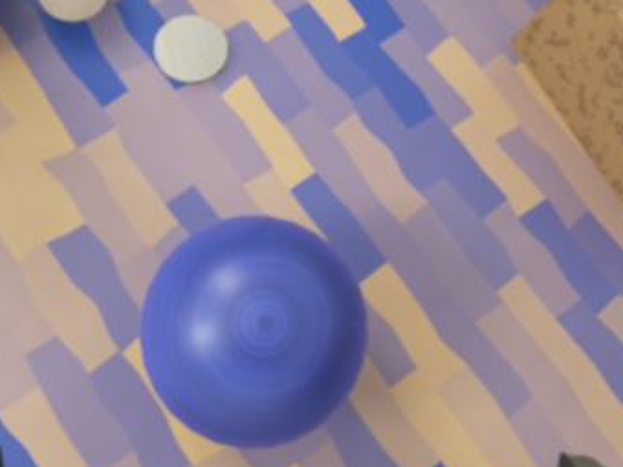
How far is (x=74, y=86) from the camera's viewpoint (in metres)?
0.184

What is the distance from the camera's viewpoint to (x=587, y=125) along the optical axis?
201 millimetres

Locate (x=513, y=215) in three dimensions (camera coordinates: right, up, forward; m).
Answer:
(0.066, 0.006, 0.201)

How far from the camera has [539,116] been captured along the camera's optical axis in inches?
8.24

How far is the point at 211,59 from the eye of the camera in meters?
0.191

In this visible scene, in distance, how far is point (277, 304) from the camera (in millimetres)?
126

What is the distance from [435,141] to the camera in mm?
201

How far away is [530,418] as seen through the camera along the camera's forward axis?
18.9cm

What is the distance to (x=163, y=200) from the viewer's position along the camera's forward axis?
18.2cm

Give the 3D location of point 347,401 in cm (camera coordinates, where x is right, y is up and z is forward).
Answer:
(1.0, -4.9, 18.1)

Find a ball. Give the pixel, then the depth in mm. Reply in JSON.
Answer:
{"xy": [253, 332], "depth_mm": 124}

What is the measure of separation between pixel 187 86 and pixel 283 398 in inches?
4.27

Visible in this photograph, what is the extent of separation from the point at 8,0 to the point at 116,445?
14.2 centimetres

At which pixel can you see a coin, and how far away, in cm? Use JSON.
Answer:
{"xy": [191, 50], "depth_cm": 19.0}
